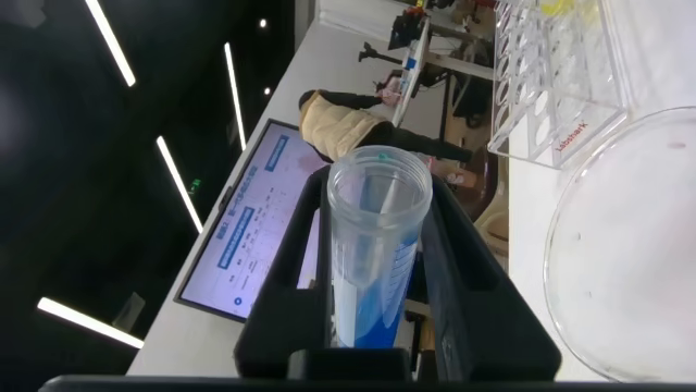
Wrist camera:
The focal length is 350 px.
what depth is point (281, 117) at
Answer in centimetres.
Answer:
389.1 cm.
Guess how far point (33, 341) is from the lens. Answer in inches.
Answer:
147.5 in.
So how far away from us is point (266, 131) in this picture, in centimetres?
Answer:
344.8 cm.
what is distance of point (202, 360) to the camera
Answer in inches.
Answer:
106.9 in.
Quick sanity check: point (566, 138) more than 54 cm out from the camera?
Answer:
No.
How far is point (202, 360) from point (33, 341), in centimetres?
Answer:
248.3 cm.
